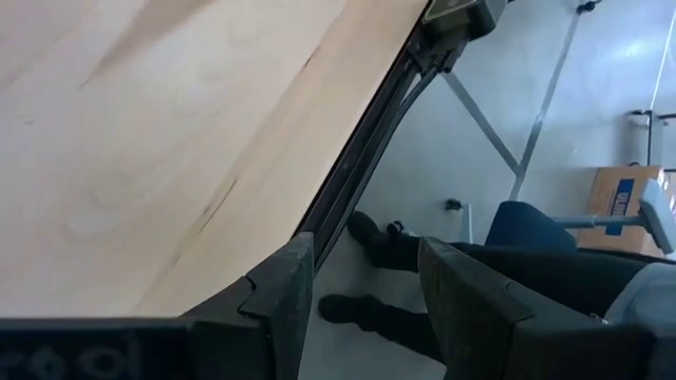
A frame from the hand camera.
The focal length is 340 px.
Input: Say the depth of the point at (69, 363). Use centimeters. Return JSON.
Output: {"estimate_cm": 3.5}
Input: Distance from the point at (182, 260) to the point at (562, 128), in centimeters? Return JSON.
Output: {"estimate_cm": 273.0}
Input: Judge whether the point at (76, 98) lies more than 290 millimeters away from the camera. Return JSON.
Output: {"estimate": false}
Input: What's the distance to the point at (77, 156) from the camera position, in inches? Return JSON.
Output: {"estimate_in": 5.6}
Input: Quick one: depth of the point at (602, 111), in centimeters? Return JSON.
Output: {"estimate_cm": 272.4}
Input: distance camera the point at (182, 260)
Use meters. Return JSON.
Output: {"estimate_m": 0.166}
